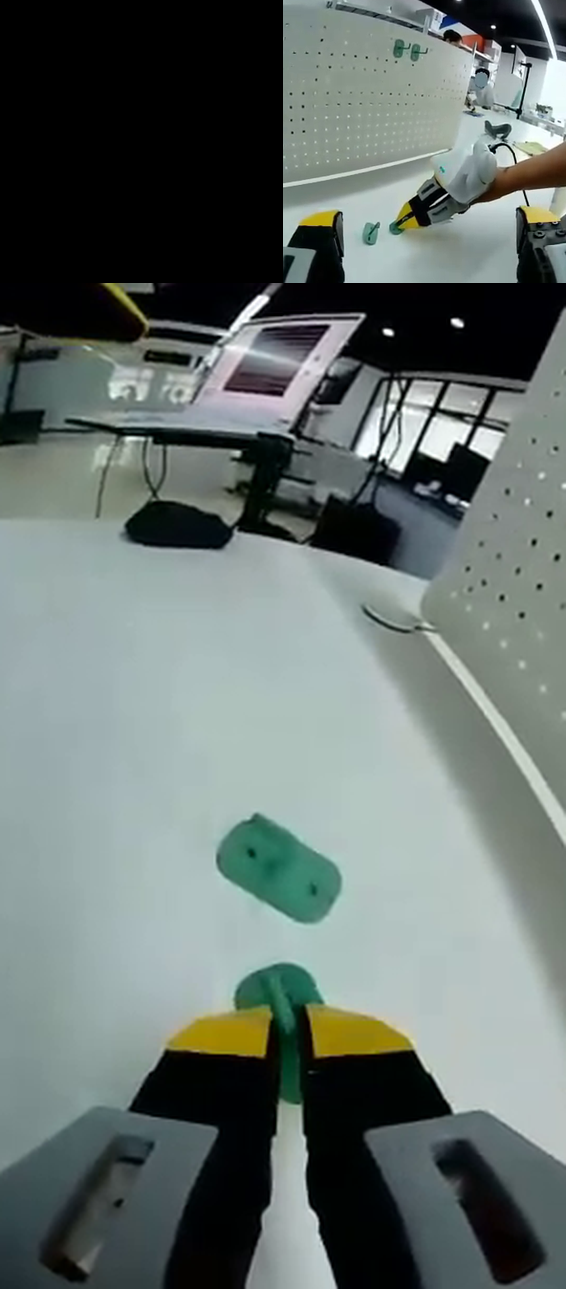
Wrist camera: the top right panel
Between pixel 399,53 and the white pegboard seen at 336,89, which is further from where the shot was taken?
Pixel 399,53 is the more distant one.
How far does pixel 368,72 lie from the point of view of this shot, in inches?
It's about 13.4 inches away.
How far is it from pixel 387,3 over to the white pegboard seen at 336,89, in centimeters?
My estimate is 304.5 centimeters.
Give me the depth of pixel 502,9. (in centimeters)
Its depth is about 269.0 centimeters.
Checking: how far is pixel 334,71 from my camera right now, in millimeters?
Pixel 334,71 sits about 289 millimeters away.
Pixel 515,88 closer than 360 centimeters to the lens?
Yes
